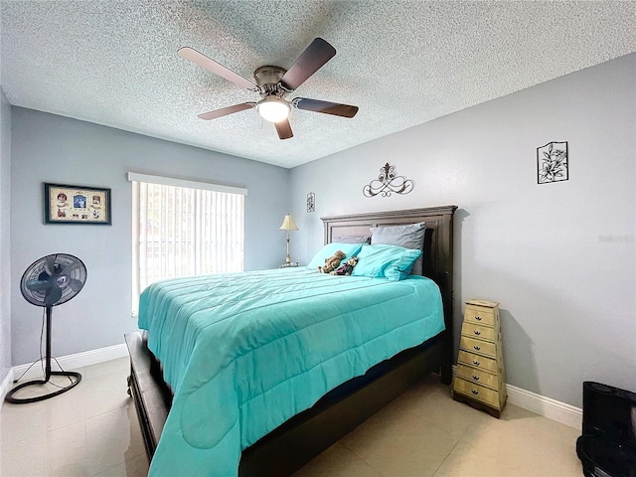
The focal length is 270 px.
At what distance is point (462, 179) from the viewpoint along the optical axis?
8.18ft

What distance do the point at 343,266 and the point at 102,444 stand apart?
211cm

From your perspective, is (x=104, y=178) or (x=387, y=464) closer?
(x=387, y=464)

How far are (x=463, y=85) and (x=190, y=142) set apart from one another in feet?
10.0

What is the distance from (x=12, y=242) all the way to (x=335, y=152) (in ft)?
11.7

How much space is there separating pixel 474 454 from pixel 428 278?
123 cm

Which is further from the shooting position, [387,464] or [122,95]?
[122,95]

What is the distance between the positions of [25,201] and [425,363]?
12.6 ft

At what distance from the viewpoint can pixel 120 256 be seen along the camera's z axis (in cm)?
298

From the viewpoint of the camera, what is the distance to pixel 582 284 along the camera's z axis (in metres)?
1.85

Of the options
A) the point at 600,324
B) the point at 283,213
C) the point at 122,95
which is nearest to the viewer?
the point at 600,324

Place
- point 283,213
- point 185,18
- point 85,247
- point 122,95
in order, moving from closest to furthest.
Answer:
1. point 185,18
2. point 122,95
3. point 85,247
4. point 283,213

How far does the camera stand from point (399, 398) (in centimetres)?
219

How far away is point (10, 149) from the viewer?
2.39 metres

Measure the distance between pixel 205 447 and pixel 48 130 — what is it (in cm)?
327

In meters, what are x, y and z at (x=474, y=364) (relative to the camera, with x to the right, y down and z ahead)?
(1.22, 0.98, 2.07)

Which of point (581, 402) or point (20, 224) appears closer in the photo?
point (581, 402)

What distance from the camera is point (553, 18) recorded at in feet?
4.67

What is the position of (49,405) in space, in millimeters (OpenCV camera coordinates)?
(-2073, 1291, 2047)

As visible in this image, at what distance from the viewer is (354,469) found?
148cm

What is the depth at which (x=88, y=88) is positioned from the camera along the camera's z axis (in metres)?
2.14

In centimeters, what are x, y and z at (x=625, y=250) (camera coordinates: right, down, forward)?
(198, 8, 171)

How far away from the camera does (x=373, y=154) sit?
3.30 metres
